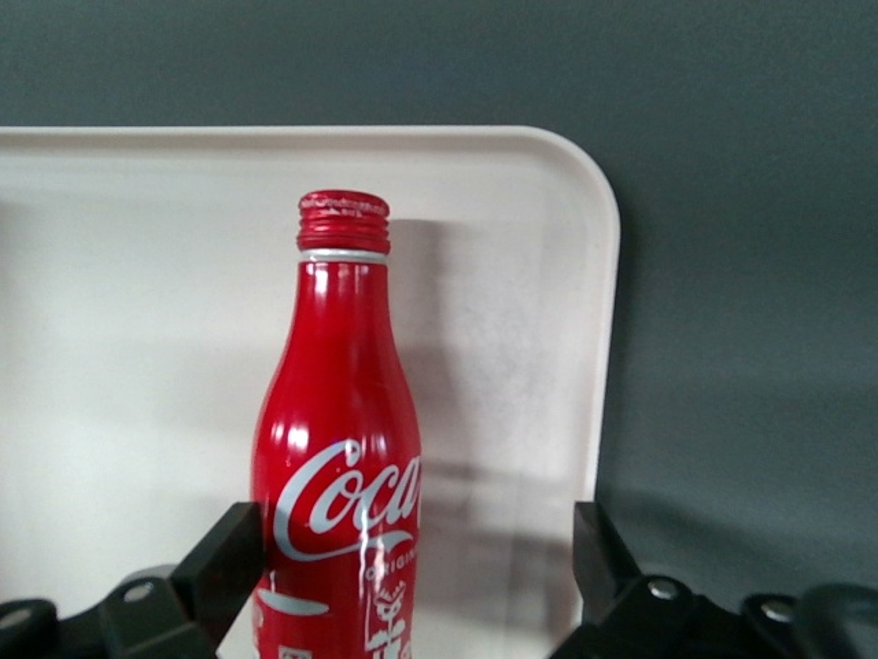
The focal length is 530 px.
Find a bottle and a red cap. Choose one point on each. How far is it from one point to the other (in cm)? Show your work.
Bottle: at (336, 446), depth ≈ 13.8 cm
Red cap: at (339, 218), depth ≈ 14.8 cm
Offset in the image plane ≈ 6.2 cm
Depth offset = 14.8 − 13.8 = 1.0 cm
Total distance = √(offset in the image plane² + depth offset²) = √(6.2² + 1.0²) = 6.3 cm
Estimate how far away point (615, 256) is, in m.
0.177
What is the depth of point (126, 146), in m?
0.224
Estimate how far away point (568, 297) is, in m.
0.185
